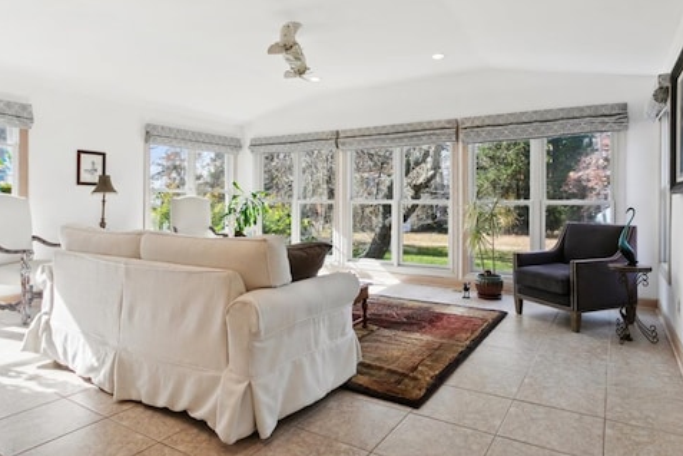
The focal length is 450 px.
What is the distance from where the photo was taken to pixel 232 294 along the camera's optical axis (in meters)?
2.12

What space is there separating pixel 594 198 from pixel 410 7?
9.58ft

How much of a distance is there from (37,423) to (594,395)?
9.56 ft

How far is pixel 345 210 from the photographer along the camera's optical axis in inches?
253

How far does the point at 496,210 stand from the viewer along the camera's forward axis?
521 centimetres

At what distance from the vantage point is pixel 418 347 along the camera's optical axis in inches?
131

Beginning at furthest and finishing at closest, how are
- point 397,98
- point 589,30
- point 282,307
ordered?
point 397,98 → point 589,30 → point 282,307

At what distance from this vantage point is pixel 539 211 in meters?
5.14

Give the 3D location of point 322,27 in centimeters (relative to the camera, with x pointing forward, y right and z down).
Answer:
(394, -17, -178)

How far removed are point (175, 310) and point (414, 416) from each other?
4.32 ft

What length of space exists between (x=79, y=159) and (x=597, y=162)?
5.73m

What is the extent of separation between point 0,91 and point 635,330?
6.28 m

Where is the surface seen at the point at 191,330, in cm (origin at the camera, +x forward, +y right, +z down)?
(224, -73, 49)

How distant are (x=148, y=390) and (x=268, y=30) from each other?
3.08 m

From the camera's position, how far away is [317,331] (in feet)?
7.97

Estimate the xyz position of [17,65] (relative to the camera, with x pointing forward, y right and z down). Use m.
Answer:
(4.31, -3.14, -1.58)

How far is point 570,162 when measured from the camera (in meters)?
4.97

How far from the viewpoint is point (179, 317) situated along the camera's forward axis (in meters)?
2.27

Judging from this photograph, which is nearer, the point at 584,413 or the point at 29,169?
the point at 584,413

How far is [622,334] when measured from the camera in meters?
3.50

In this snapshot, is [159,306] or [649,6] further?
[649,6]

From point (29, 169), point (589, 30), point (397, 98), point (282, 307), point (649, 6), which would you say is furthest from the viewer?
point (397, 98)

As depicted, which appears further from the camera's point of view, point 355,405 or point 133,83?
point 133,83
